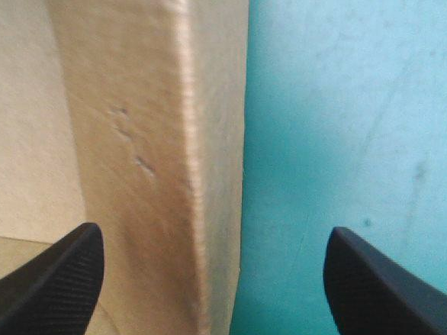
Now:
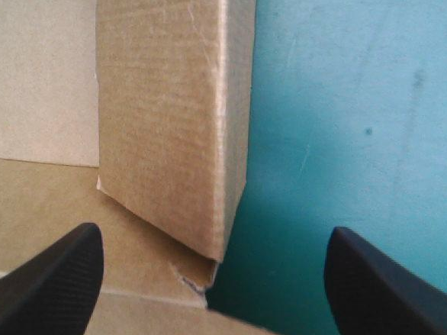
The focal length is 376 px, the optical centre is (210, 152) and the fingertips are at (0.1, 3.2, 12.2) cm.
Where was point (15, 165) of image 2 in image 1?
out of view
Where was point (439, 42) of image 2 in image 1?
[443, 134]
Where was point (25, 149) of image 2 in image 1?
[7, 227]
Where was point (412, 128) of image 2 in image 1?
[412, 221]
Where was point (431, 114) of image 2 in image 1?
[432, 207]
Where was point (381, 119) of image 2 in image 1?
[381, 210]
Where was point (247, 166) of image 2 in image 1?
[241, 253]
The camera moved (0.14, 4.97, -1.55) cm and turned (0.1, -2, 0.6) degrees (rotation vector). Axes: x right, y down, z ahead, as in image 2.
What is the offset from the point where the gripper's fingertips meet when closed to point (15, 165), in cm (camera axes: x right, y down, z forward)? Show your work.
In image 1: out of view, so can't triangulate
Depth by eye ≈ 26.0 cm
Right of the camera ≈ -13.3 cm
Down from the camera ≈ 0.9 cm
Offset = (right, down, depth) - fingertips = (-13.3, 0.9, 26.0) - (0.1, 3.2, 12.2) = (-13.4, -2.3, 13.8) cm
If I closed now, would that point be between the fingertips? no
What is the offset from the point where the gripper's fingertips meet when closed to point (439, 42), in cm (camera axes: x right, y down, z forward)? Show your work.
In image 1: (443, 134)
Lens distortion: small
Without the rotation = (443, 134) rotated by (-0.1, 2, -0.6) degrees = (461, 132)
Shift in y = 132 - 42 = 90 px
Pixels from centre = 132 - 152 = -20 px
Depth = (focal length · move down - pixels from centre · move ahead) / shift = (376 · 4.97 - (-20) · (-1.55)) / 90 = (1868.72 - 31) / 90 = 1837.72 / 90 = 20.4 cm
Right of the camera = (x - centre x) · depth / focal length = (439 - 210) · 20.4 / 376 = 12.4 cm
Down from the camera = (y - centre y) · depth / focal length = (42 - 152) · 20.4 / 376 = -6.0 cm
Offset = (right, down, depth) - fingertips = (12.4, -6.0, 20.4) - (0.1, 3.2, 12.2) = (12.3, -9.2, 8.2) cm
If I closed now, would that point be between the fingertips? no
